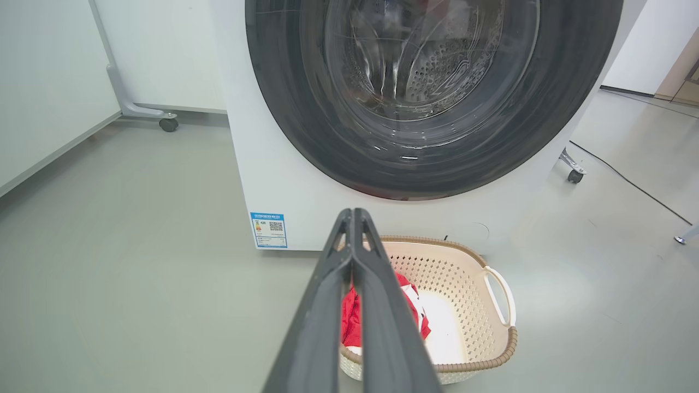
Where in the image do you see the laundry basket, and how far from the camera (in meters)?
(458, 284), 0.547 meters

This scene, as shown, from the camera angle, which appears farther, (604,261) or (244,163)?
(604,261)

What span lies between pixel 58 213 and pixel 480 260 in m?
1.040

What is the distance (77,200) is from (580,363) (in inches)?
50.72

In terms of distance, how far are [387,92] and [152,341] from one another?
0.609 meters

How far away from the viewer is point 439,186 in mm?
477

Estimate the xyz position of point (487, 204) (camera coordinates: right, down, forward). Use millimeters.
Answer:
(285, -8, 553)

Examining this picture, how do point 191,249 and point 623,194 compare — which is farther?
point 623,194

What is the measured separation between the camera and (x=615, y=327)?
1.885 feet

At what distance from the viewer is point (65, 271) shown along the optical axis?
0.548 metres

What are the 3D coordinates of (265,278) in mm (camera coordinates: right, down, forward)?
(-194, 160, 605)

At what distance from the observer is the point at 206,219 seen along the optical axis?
0.724 metres

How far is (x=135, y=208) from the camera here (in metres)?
0.726

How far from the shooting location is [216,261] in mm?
624

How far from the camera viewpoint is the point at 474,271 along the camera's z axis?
51.3 centimetres

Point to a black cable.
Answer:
(628,180)

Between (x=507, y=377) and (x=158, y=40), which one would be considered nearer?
(x=507, y=377)

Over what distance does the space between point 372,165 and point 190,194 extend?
0.627 meters

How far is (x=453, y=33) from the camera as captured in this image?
15.24 inches
